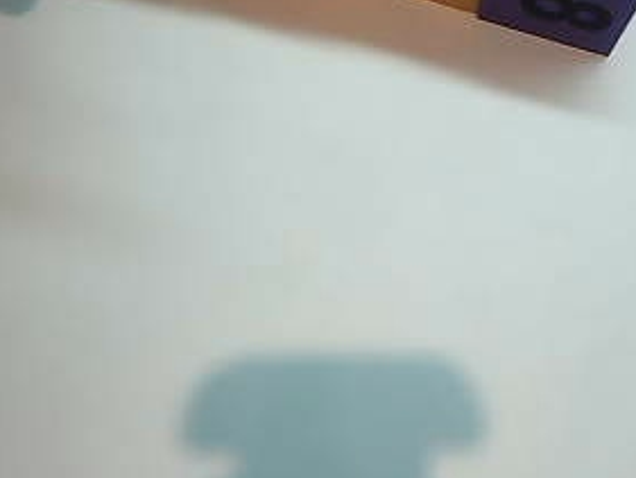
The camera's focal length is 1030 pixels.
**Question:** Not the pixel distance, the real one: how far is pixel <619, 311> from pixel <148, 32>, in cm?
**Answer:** Approx. 19.1 cm

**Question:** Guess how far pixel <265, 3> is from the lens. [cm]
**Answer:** Approx. 37.2 cm

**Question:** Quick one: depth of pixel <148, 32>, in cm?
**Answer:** Approx. 37.0 cm

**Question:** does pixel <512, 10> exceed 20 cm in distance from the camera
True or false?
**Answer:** True

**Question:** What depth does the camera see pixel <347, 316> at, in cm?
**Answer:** Approx. 34.5 cm

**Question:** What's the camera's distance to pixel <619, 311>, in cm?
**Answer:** Approx. 34.4 cm

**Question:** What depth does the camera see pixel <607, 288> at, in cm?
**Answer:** Approx. 34.5 cm

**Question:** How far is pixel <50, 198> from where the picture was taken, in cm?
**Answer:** Approx. 35.7 cm

